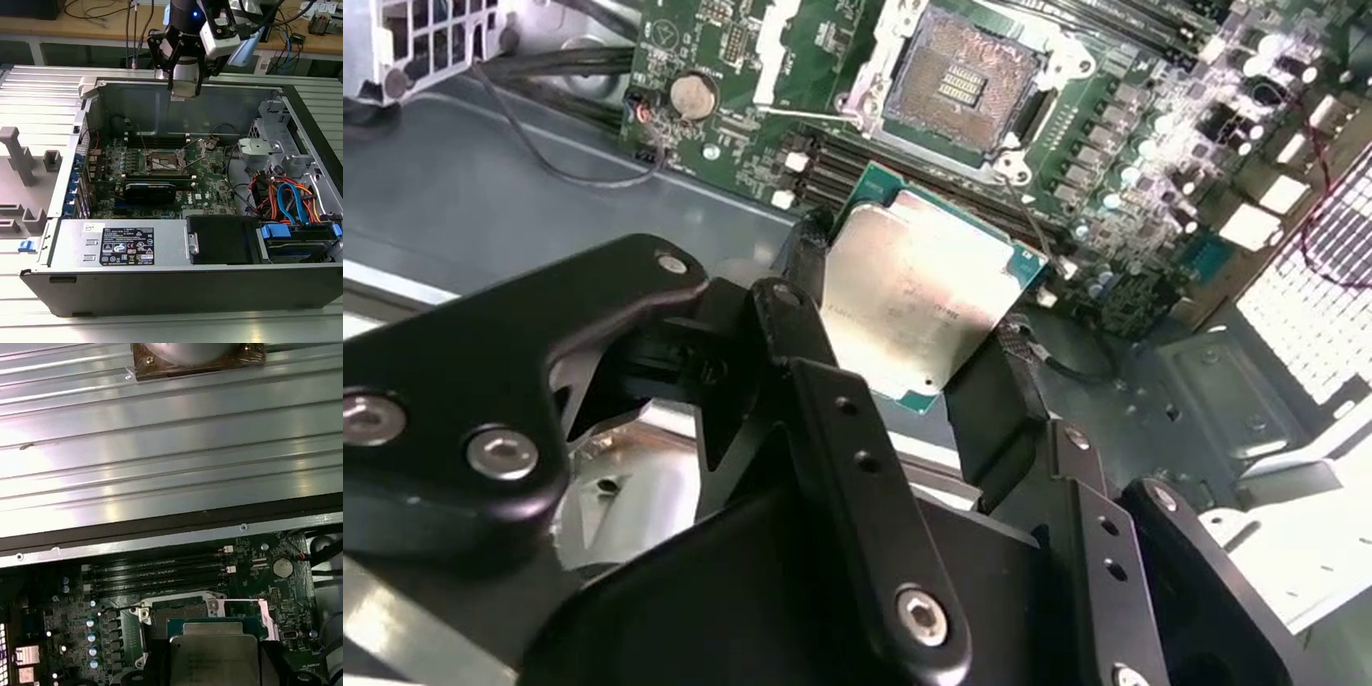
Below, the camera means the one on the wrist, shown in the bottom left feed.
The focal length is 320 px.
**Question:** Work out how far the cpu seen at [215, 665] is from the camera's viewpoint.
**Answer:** Somewhere near 5.5 in.

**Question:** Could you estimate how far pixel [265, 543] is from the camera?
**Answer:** I'd say 13.0 in.

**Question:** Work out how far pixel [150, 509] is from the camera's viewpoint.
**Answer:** Somewhere near 14.8 in.

